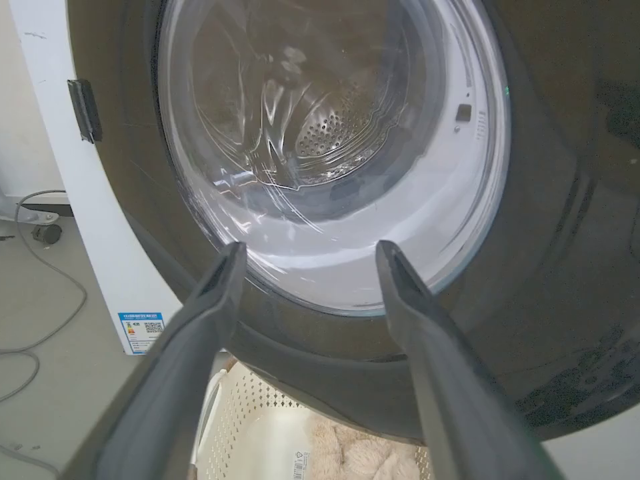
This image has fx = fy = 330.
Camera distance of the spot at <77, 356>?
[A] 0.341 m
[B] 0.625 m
[B]
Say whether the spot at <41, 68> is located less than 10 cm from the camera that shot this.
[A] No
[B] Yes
[A]
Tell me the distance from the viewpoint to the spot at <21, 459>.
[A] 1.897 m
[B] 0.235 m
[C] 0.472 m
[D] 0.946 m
[C]
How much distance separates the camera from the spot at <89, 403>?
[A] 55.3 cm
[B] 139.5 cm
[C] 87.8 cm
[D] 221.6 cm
[A]
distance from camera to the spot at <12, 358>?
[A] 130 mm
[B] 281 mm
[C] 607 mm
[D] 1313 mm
[C]
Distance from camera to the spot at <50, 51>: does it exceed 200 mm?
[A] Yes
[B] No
[A]
